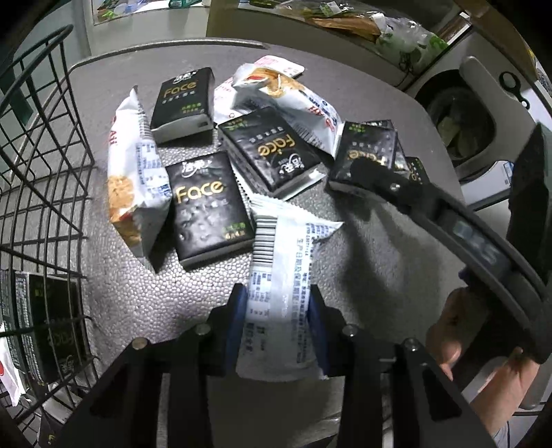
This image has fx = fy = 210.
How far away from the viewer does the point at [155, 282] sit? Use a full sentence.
From the lens, the point at [155, 282] is about 11.8 centimeters away.
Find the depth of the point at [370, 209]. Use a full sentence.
The point at [370, 209] sits 17.2 centimeters from the camera.
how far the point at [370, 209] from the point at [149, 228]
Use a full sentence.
A string stretched from the point at [370, 209] to the point at [149, 228] would measure 17.1 centimeters.
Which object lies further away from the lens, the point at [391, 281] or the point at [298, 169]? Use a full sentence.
Measured from the camera, the farther of the point at [391, 281] and the point at [298, 169] is the point at [391, 281].
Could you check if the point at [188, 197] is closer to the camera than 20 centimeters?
yes
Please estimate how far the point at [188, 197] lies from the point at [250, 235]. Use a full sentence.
The direct distance between the point at [188, 197] and the point at [250, 235] works out to 4.2 centimeters.
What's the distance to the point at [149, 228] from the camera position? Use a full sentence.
In camera coordinates, the point at [149, 228] has a depth of 10.0 centimeters.
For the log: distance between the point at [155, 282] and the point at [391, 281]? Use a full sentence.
The point at [155, 282] and the point at [391, 281] sit about 18.4 centimeters from each other.
